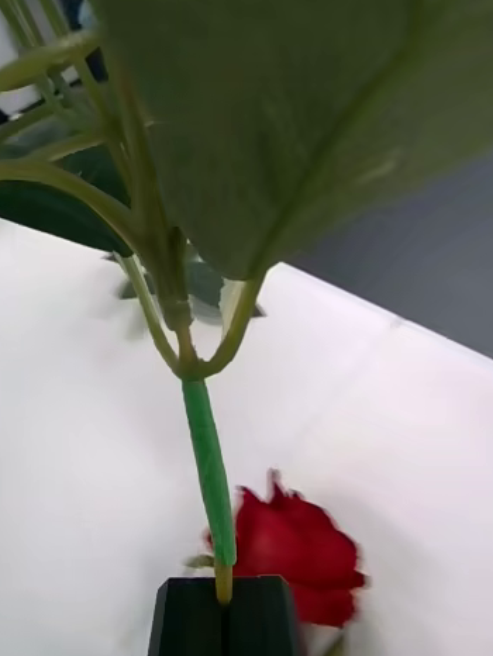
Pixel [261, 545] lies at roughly 290 mm from the camera.
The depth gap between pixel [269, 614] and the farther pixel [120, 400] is 351 mm.
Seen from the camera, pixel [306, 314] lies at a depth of 477 mm.
